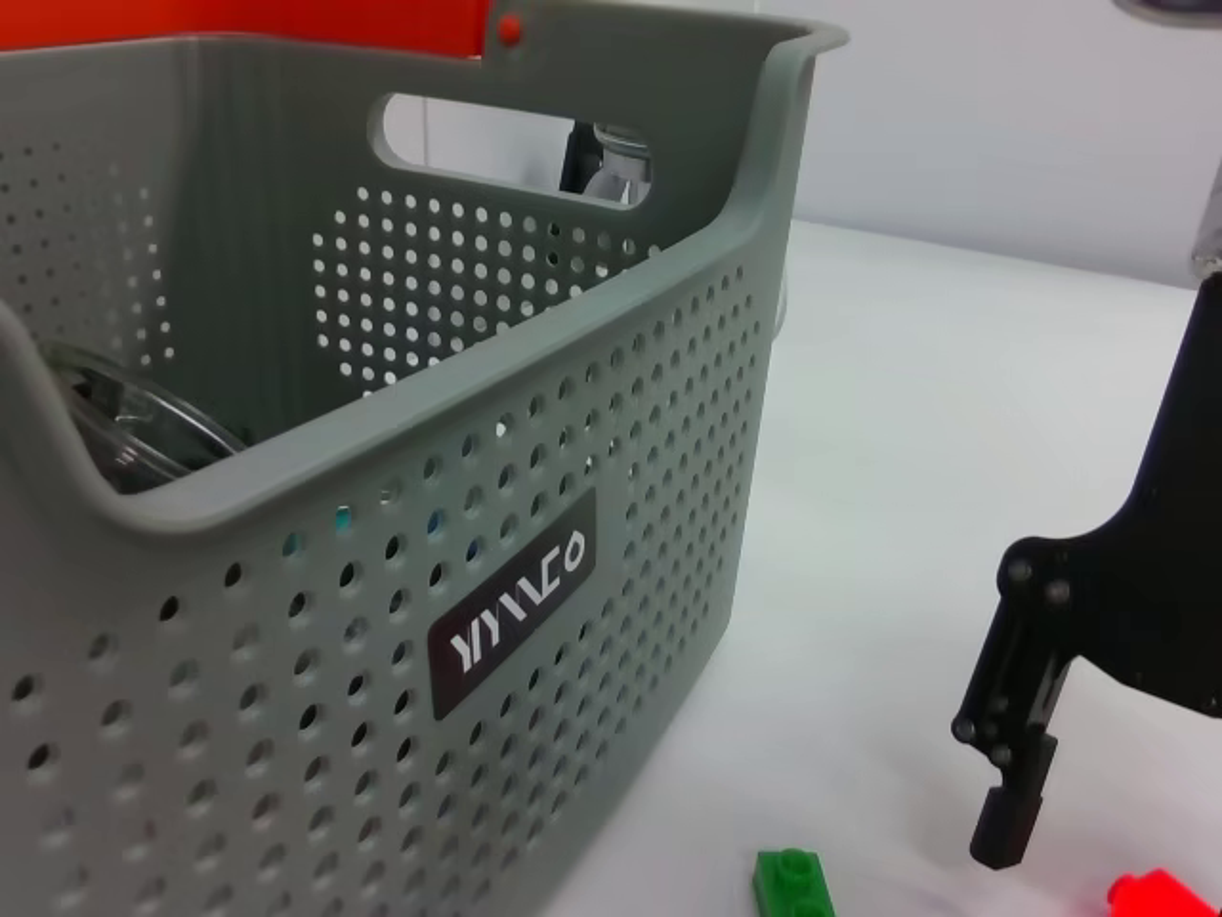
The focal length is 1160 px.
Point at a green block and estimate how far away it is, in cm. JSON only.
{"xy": [795, 887], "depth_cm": 28.8}
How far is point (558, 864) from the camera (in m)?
0.289
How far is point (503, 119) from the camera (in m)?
0.640
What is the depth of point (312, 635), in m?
0.171
